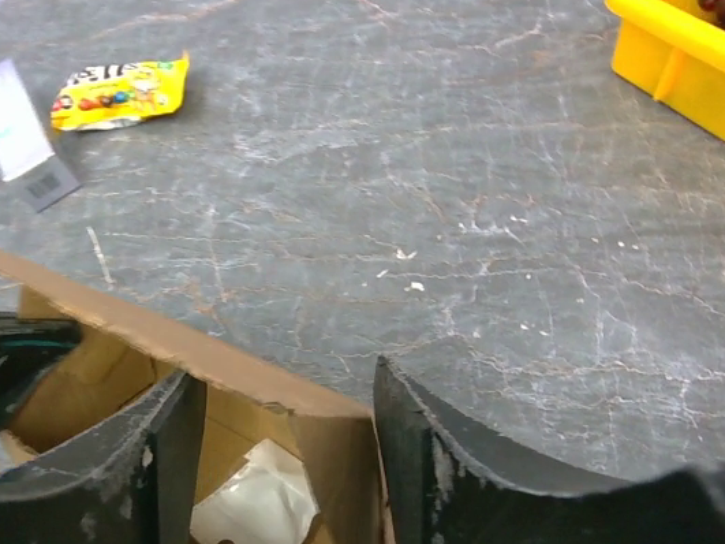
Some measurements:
Does dragging the yellow sweet packet located at column 112, row 96 leftward take it away from the middle of the image? Answer in JSON. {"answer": "yes"}
With col = 1 - int(2 * x / width), which index would the box located at column 679, row 58 get, column 0 or column 1? Answer in JSON. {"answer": "column 0"}
